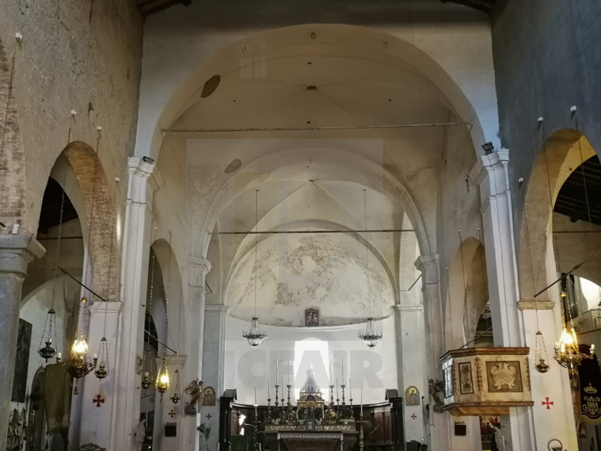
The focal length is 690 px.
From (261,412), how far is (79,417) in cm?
1671

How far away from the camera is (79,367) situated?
930 cm

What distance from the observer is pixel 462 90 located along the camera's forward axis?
1262cm

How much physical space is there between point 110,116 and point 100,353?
3762 millimetres

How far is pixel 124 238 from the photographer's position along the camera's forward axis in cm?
1155

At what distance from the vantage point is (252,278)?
27.9m

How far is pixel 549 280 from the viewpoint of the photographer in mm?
11252

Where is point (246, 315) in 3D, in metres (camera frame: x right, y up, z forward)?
(-2.18, -3.65, 27.79)

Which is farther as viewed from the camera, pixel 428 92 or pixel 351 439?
pixel 351 439

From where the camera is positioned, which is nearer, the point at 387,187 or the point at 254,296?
the point at 387,187

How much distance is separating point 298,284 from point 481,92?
55.9 feet

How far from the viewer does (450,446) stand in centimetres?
1677

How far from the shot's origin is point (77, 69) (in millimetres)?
9250

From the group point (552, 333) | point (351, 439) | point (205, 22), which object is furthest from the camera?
point (351, 439)

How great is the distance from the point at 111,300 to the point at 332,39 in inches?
263

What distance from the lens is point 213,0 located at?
523 inches

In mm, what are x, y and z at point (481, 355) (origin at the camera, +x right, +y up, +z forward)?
(2756, -1975, 10537)

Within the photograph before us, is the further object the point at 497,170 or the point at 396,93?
the point at 396,93

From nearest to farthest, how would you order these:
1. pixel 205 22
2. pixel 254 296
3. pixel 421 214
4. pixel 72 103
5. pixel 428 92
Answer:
pixel 72 103
pixel 205 22
pixel 428 92
pixel 421 214
pixel 254 296

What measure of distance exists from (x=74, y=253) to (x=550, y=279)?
1164 cm

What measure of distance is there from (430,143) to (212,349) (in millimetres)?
11090

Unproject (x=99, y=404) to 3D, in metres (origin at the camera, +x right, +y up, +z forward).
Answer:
(-3.13, -2.78, 10.63)

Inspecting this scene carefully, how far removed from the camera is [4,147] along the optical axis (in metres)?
7.35
